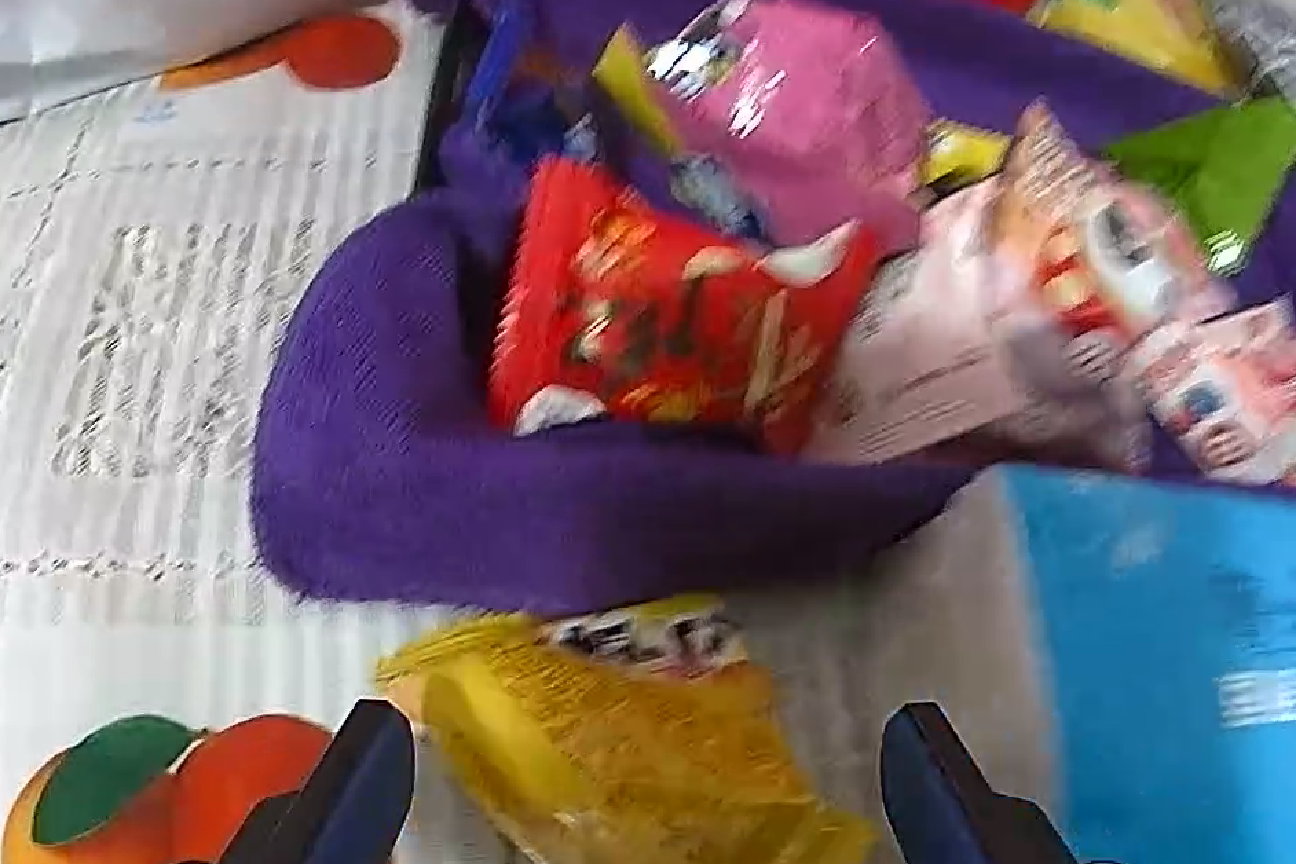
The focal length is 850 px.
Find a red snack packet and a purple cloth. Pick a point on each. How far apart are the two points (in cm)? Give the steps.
Red snack packet: pixel (634, 314), depth ≈ 15.6 cm
Purple cloth: pixel (383, 489), depth ≈ 13.7 cm
Offset in the image plane ≈ 5.3 cm
Depth offset = 15.6 − 13.7 = 1.9 cm
Total distance = √(offset in the image plane² + depth offset²) = √(5.3² + 1.9²) = 5.6 cm
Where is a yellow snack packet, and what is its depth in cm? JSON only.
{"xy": [619, 743], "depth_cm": 11.7}
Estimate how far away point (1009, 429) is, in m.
0.169
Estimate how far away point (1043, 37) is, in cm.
26.2
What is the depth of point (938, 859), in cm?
8.9
